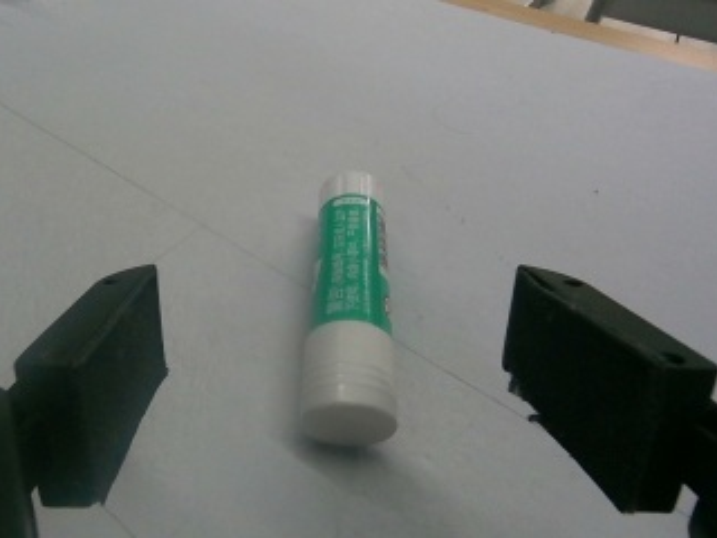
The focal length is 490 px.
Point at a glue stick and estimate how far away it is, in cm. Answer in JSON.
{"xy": [348, 397], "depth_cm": 12.4}
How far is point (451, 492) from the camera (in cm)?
13.2
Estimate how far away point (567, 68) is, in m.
0.306
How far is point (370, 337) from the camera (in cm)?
13.4
